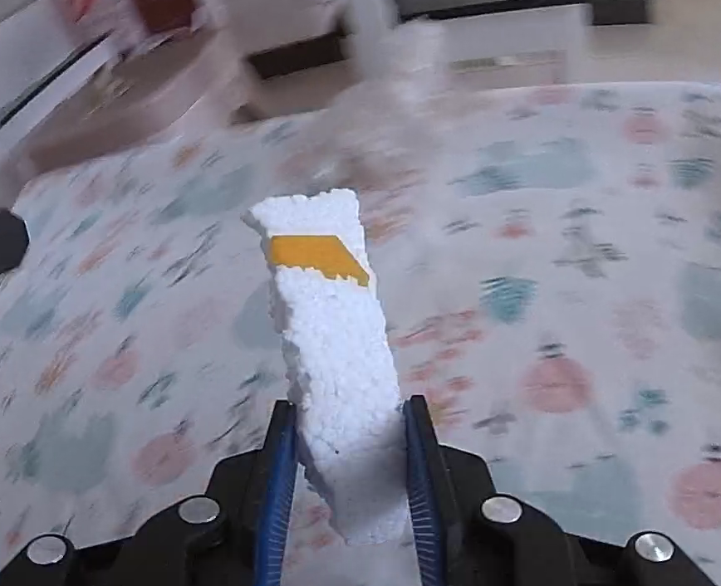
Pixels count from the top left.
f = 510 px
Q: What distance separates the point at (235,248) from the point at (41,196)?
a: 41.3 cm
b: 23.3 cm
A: b: 23.3 cm
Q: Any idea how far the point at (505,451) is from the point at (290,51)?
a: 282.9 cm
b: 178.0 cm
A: b: 178.0 cm
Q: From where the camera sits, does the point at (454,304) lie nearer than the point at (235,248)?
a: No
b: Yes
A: b: Yes
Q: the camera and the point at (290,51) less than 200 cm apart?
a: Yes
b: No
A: a: Yes
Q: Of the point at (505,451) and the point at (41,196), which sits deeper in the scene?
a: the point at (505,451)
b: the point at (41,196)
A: b: the point at (41,196)
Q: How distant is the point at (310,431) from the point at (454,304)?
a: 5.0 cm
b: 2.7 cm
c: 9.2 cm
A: c: 9.2 cm
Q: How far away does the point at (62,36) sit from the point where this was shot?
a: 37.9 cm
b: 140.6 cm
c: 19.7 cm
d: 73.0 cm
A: b: 140.6 cm
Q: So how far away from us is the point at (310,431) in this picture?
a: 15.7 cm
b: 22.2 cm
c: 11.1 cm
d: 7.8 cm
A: c: 11.1 cm
